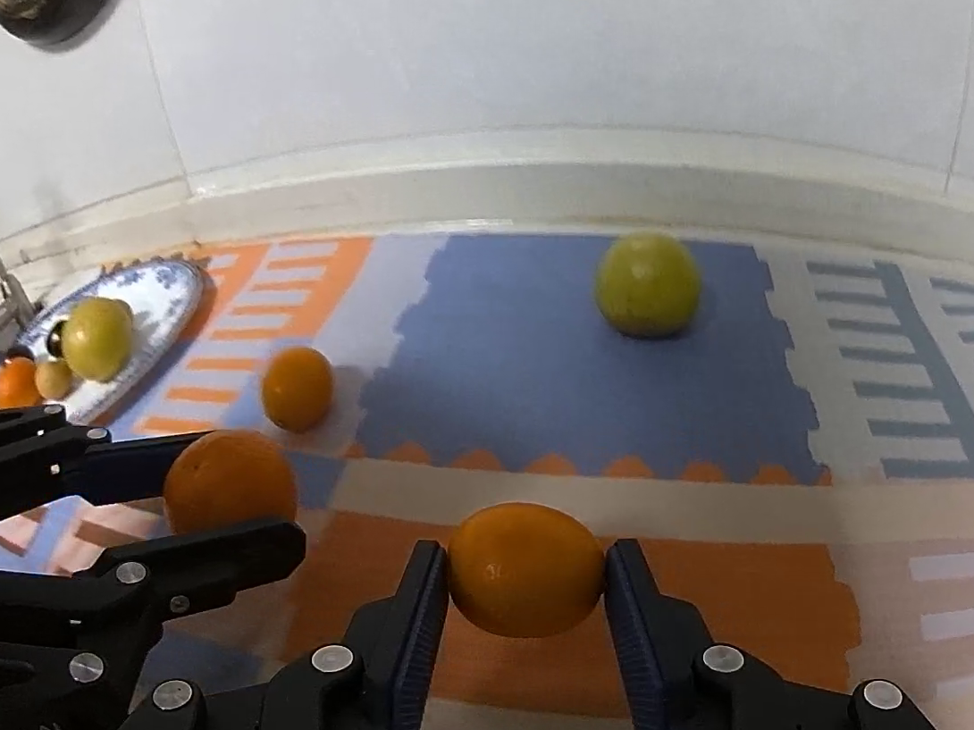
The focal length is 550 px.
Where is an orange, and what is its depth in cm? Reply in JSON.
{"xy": [524, 567], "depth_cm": 10.7}
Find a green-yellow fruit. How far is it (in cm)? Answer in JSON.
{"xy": [649, 277], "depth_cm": 22.7}
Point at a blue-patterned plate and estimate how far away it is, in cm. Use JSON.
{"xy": [162, 293], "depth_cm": 32.3}
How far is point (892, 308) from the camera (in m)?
0.26
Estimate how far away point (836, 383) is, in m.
0.22
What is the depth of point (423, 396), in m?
0.23
